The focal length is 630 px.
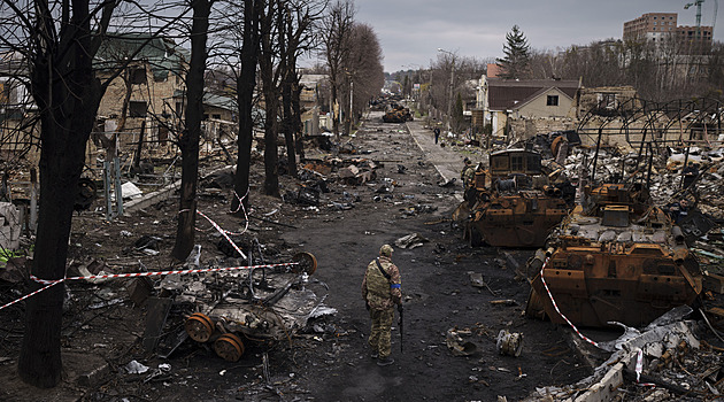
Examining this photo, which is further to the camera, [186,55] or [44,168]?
[186,55]

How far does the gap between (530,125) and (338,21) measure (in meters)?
15.2

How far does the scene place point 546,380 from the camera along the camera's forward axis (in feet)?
26.3

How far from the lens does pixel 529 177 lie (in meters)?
17.0

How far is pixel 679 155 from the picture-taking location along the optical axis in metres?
26.4

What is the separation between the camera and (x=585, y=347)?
8.74 m

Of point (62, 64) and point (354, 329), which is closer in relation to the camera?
point (62, 64)

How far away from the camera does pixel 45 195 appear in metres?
6.50

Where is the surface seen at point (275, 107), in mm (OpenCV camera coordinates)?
(-3011, -3251, 22031)

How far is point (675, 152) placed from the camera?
28828 mm

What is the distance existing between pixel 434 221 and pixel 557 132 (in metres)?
20.2

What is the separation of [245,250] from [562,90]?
47478 millimetres

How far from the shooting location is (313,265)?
1038 centimetres

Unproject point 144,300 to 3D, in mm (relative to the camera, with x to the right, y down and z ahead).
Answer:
(-3251, 1484, 9477)

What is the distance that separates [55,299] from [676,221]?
12988 mm

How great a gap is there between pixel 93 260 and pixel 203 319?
3374mm

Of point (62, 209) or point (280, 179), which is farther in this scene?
point (280, 179)

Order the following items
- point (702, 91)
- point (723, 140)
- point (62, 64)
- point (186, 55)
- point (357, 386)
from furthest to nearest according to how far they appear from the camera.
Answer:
point (702, 91) → point (186, 55) → point (723, 140) → point (357, 386) → point (62, 64)

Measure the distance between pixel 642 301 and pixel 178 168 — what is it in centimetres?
2048

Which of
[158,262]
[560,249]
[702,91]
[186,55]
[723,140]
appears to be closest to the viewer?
[560,249]

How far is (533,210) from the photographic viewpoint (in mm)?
14836

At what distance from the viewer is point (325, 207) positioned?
22391mm

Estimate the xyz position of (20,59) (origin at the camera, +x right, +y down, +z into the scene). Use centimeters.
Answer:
(-390, -162, 723)
